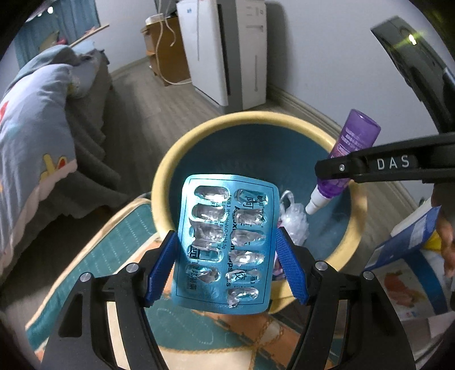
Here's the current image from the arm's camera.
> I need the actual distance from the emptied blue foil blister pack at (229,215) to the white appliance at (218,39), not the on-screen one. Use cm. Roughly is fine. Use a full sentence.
Going straight from the emptied blue foil blister pack at (229,215) to the white appliance at (218,39) covers 62 cm.
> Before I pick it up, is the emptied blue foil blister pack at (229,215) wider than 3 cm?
Yes
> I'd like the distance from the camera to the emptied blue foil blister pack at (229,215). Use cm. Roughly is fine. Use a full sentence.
The z-distance from the camera to the emptied blue foil blister pack at (229,215) is 11 cm.
